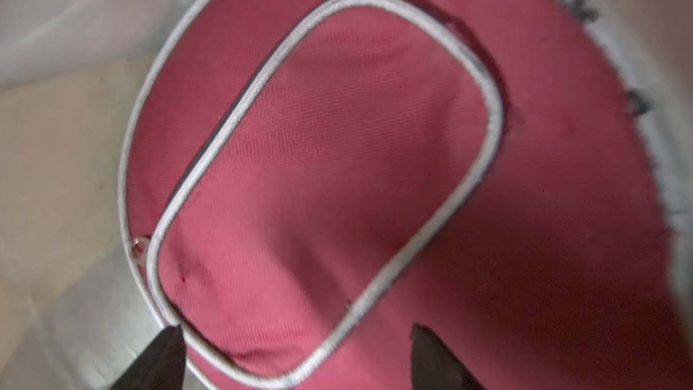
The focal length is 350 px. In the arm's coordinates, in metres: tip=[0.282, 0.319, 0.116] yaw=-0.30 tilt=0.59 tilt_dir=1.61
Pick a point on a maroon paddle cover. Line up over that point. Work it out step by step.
Maroon paddle cover: pixel (330, 146)
Going straight down, the gripper lands at: (326, 302)
Error right in the image ≈ 0.002 m
Error up in the image ≈ 0.055 m
Image right, in the arm's axes = (cos(yaw), sin(yaw)) = (cos(-0.30), sin(-0.30)) = (0.955, -0.296)
Image up, in the arm's axes = (-sin(yaw), cos(yaw)) = (0.296, 0.955)
Move = error right · image right + error up · image up = 0.002 · (0.955, -0.296) + 0.055 · (0.296, 0.955) = (0.018, 0.052) m
New position = tip + move = (0.282, 0.319) + (0.018, 0.052) = (0.300, 0.371) m
Length of the move = √(0.018² + 0.052²) = 0.055 m
Lined up before the move (within 0.02 m)? 0.055 ≥ 0.02, so no
